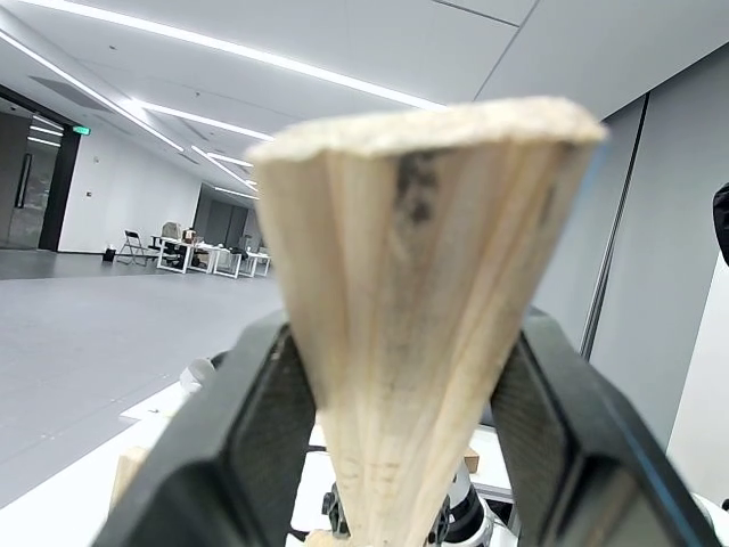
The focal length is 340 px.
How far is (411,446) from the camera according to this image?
84mm

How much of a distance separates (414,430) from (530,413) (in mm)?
28

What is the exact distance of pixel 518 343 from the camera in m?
0.07

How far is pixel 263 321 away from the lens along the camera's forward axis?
75 millimetres

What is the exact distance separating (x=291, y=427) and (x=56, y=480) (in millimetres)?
677

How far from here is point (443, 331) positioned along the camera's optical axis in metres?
0.06

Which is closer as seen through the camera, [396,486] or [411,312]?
[411,312]

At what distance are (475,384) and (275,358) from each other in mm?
40

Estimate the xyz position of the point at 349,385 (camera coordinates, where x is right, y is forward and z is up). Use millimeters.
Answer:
(-7, 72, -20)

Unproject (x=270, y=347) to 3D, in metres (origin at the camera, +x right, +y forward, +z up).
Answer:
(-0.022, 0.067, -0.011)

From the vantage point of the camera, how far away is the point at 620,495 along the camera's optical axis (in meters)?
0.05

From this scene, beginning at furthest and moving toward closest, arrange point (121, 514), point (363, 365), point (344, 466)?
point (344, 466), point (363, 365), point (121, 514)

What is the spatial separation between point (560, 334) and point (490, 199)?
36 mm

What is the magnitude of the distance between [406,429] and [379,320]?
3.3 cm

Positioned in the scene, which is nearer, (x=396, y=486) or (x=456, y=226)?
(x=456, y=226)

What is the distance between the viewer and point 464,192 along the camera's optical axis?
0.05 meters

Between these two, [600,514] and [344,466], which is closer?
[600,514]

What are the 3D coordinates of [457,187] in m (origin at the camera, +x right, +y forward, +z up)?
(0.010, 0.046, 0.014)

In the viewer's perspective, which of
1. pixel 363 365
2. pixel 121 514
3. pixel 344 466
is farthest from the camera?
pixel 344 466

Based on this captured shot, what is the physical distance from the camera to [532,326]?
0.07 meters

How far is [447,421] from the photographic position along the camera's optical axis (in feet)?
0.26

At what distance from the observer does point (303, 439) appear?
0.08 metres
